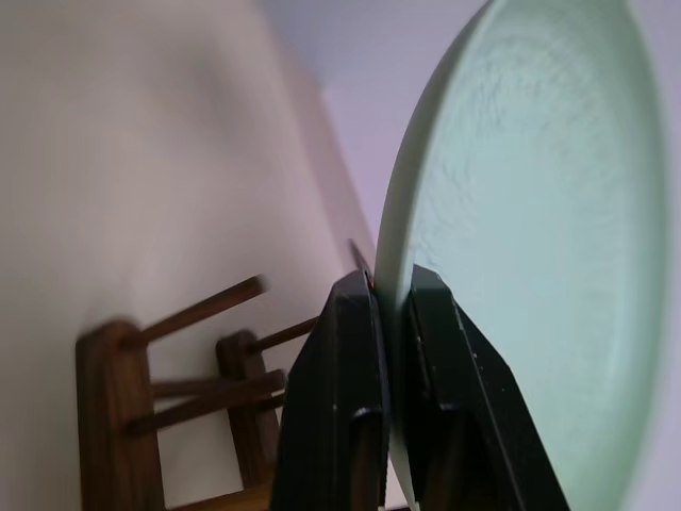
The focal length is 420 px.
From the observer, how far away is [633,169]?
7.19 inches

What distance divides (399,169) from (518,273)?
0.297 ft

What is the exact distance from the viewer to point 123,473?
169 mm

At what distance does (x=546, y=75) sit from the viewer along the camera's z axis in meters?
0.14

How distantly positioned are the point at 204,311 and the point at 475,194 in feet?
0.40

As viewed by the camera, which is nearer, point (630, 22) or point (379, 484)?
point (379, 484)

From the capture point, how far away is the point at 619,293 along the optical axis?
0.633ft

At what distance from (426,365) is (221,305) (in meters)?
0.13

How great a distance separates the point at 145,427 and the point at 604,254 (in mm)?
218

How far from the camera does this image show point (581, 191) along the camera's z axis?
0.17 metres

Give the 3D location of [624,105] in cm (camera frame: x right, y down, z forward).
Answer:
(11.7, -6.1, 16.8)

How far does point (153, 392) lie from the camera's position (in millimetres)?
207

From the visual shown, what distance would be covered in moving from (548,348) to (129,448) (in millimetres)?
180

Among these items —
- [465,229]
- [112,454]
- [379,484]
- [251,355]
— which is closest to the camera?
[379,484]

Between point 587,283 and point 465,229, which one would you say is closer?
point 465,229

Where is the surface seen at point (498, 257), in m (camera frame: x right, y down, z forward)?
(0.056, 0.001, 0.144)

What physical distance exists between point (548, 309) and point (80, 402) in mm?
202

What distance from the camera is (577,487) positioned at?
0.16 meters

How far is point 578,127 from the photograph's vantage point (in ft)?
0.53

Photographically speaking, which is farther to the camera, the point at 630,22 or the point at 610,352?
the point at 610,352

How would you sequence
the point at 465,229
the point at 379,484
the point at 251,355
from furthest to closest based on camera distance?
the point at 251,355
the point at 465,229
the point at 379,484

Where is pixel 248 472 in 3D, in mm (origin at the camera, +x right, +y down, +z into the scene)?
(-50, 126, 243)

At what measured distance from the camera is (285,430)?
0.06 metres
